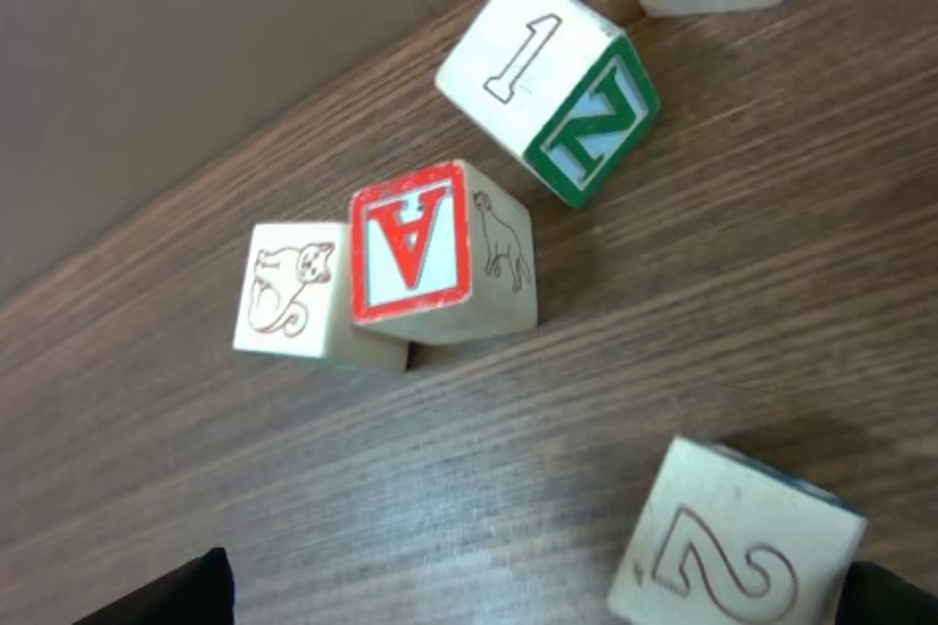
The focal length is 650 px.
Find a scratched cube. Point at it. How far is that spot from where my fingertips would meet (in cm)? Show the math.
Where the fingertips would meet: at (533, 592), depth ≈ 9.5 cm
Scratched cube: at (746, 536), depth ≈ 9.6 cm
Forward = object depth − fingertip depth = 9.6 − 9.5 = 0.1 cm
Right of the fingertips ≈ 3.2 cm
Down from the fingertips ≈ -0.8 cm
Distance = √(forward² + right² + down²) = √(0.1² + 3.2² + (-0.8)²) = 3.3 cm
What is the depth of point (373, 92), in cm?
18.3
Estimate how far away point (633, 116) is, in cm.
13.7
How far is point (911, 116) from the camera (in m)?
0.121
